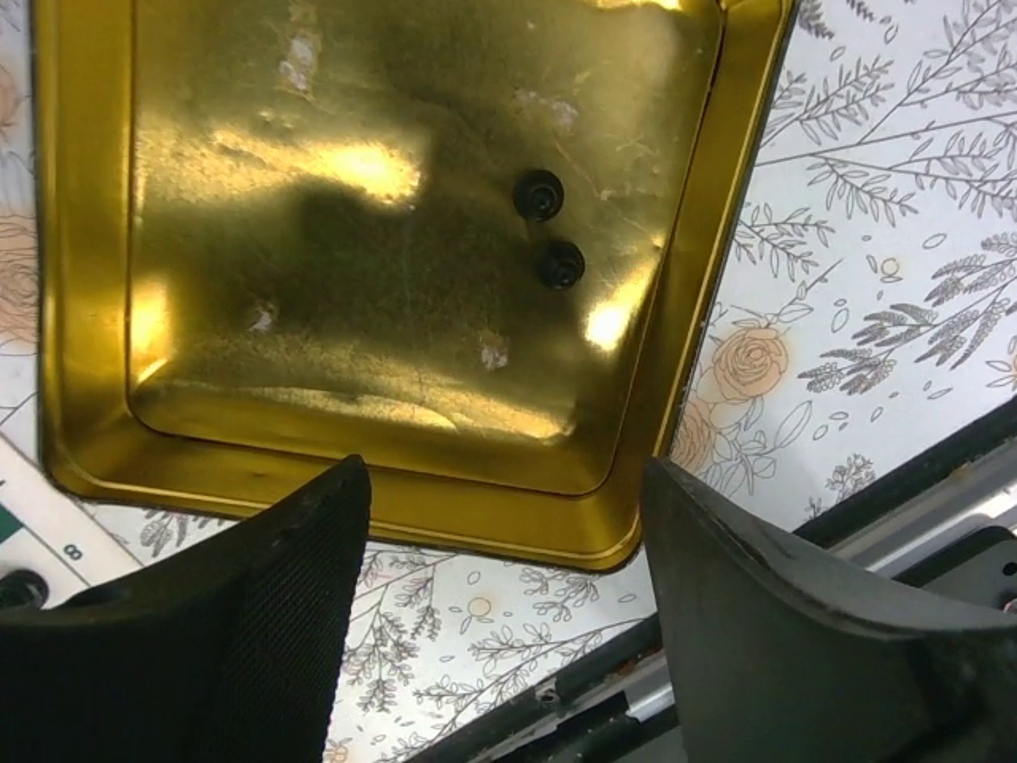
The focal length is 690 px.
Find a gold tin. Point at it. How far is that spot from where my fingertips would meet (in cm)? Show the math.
Where the fingertips would meet: at (506, 474), depth: about 14.9 cm
Gold tin: at (304, 313), depth: about 22.6 cm
Ahead = object depth - fingertip depth = 22.6 - 14.9 = 7.7 cm
Right of the fingertips: about -6.7 cm
Down from the fingertips: about -4.3 cm
Distance = sqrt(ahead^2 + right^2 + down^2) = sqrt(7.7^2 + (-6.7)^2 + (-4.3)^2) = 11.1 cm
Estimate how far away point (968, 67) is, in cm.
21.3
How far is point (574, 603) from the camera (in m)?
0.272
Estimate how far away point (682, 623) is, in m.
0.112
